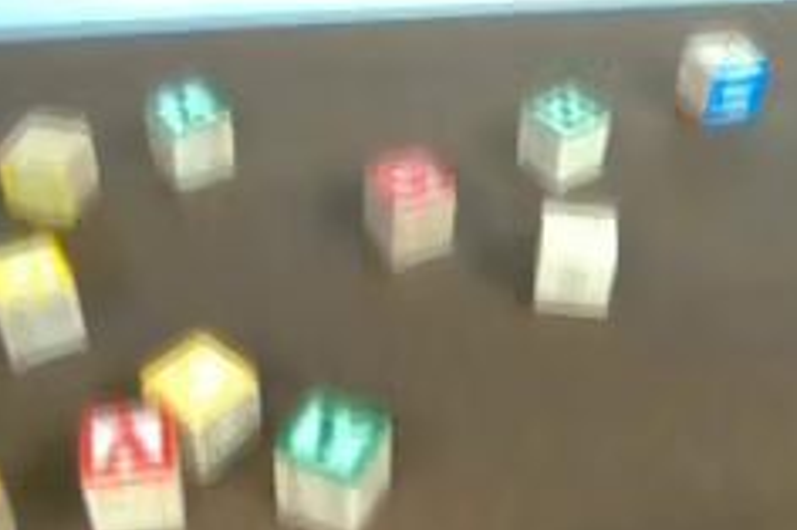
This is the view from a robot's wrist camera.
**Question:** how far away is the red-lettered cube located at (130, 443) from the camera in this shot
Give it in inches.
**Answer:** about 14.0 in

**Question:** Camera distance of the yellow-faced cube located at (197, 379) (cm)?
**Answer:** about 37.9 cm

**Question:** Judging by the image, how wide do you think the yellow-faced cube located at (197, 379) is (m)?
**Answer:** about 0.031 m

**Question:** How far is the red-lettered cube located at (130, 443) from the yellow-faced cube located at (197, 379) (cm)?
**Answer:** about 3.5 cm

